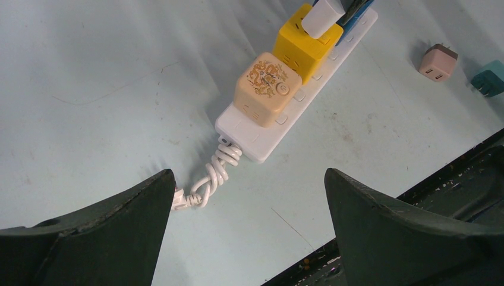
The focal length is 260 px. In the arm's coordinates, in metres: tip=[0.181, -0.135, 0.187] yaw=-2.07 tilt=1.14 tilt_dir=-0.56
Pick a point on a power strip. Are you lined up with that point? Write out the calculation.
Power strip: pixel (256, 139)
Spot straight below the gripper: (232, 193)
Gap right in the image ≈ 0.026 m
Gap up in the image ≈ 0.063 m
Image right, in the arm's axes = (cos(yaw), sin(yaw)) = (cos(-2.07), sin(-2.07)) = (-0.479, -0.878)
Image up, in the arm's axes = (-sin(yaw), cos(yaw)) = (0.878, -0.479)
Move = gap right · image right + gap up · image up = 0.026 · (-0.479, -0.878) + 0.063 · (0.878, -0.479) = (0.043, -0.053) m
Target = tip + move = (0.181, -0.135) + (0.043, -0.053) = (0.224, -0.188) m
Length of the move = √(0.043² + (-0.053)²) = 0.068 m
Lined up (within 0.02 m)? 0.068 ≥ 0.02, so no
